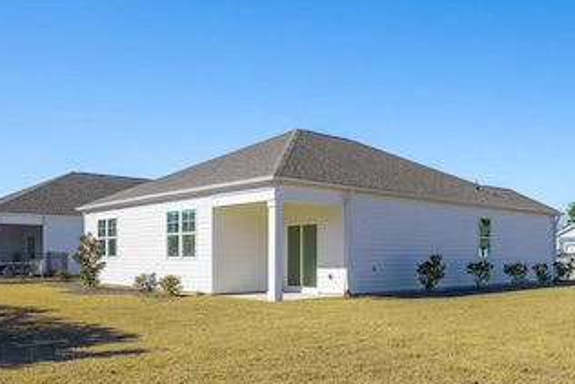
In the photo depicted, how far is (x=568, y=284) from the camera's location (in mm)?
23937

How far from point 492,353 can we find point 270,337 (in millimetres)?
3533

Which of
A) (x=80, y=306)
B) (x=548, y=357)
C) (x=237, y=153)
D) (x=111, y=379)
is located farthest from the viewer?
(x=237, y=153)

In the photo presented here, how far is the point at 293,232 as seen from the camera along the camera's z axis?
1960 centimetres

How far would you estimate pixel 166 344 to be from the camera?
8534mm

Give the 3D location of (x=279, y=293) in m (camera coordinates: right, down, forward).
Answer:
(-0.22, 2.90, 15.62)

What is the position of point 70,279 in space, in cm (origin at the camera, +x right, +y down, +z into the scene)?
(-1022, 423, 2683)

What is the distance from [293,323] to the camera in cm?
1102

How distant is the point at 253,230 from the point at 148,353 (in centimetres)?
1150

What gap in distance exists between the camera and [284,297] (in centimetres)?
1676

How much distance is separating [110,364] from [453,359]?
14.7 ft

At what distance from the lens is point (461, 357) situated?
742 cm

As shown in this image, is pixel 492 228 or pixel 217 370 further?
pixel 492 228

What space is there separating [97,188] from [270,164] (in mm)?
21308

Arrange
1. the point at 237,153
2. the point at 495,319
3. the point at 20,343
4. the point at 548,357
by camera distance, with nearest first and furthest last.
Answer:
the point at 548,357, the point at 20,343, the point at 495,319, the point at 237,153

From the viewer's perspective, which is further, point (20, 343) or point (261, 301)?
point (261, 301)

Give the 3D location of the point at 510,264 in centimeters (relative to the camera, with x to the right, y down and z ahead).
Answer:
(985, 326, 2428)

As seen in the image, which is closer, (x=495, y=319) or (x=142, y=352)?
(x=142, y=352)

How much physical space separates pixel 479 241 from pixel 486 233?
0.76 metres

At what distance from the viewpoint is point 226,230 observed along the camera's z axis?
18.3 metres

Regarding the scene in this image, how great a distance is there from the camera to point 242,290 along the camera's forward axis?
739 inches

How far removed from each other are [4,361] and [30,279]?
76.4ft

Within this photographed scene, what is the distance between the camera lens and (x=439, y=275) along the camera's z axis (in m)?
19.0
